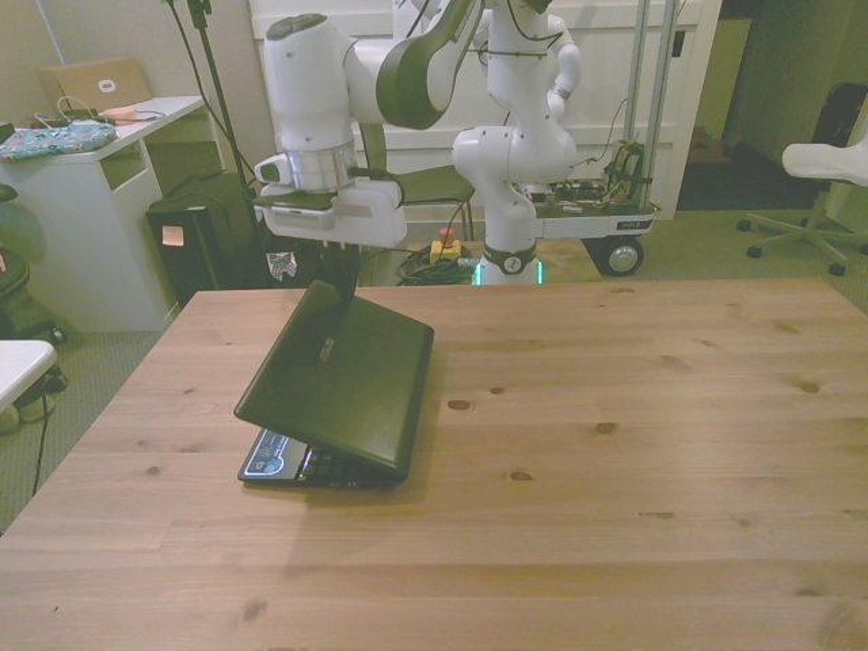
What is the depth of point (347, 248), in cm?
70.9
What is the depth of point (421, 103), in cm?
60.3
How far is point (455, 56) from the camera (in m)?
0.643
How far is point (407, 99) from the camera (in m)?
0.597
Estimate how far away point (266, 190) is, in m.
0.689
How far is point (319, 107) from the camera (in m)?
0.588
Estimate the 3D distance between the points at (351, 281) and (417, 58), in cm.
30.3
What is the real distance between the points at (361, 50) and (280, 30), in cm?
9.8
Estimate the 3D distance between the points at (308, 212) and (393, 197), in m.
0.123
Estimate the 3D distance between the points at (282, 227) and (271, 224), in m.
0.017
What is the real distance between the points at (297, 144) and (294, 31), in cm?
11.4
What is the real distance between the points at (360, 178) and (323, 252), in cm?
12.8
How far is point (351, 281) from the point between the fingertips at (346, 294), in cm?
2.6
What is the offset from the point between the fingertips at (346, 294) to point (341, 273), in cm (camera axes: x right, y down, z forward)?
-0.2, -2.8, -3.5
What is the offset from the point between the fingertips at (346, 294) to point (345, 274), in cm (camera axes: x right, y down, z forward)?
0.4, -2.6, -3.7
